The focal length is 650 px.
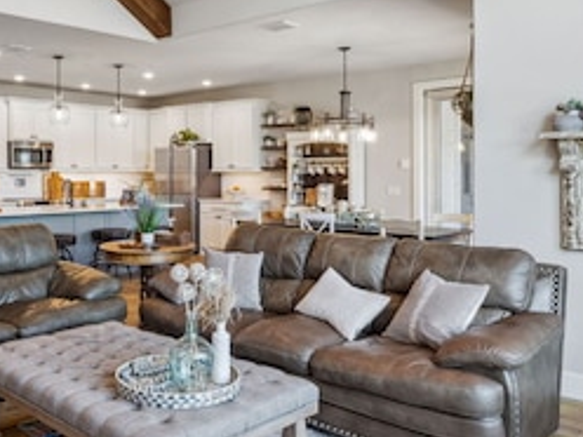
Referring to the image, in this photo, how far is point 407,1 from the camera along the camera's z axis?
5.36 m

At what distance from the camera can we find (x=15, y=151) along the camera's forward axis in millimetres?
8615

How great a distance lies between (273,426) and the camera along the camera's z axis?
8.50ft

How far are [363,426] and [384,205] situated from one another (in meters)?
5.63

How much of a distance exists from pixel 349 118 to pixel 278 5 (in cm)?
289

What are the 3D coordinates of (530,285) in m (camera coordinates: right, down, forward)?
(1.19, 0.34, 3.77)

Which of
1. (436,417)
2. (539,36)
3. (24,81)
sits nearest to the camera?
(436,417)

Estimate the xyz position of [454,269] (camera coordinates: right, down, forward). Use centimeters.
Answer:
(85, 27, 386)

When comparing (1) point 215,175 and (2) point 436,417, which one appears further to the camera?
(1) point 215,175

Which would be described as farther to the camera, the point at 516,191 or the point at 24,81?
the point at 24,81

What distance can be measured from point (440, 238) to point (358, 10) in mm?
1973

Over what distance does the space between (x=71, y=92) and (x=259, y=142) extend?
3.11 metres

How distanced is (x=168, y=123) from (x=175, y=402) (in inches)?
331

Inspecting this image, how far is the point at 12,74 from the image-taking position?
26.8 ft

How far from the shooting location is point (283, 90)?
960 centimetres

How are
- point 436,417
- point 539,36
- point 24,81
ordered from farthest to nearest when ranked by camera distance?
point 24,81, point 539,36, point 436,417

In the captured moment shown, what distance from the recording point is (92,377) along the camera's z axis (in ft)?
8.83

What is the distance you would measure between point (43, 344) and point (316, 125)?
6445 mm

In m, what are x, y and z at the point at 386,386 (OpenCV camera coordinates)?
(0.40, 0.76, 3.18)

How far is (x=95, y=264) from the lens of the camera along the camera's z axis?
8140 mm

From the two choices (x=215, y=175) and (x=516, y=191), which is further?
(x=215, y=175)

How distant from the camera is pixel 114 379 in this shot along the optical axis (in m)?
2.67

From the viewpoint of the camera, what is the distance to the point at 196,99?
424 inches
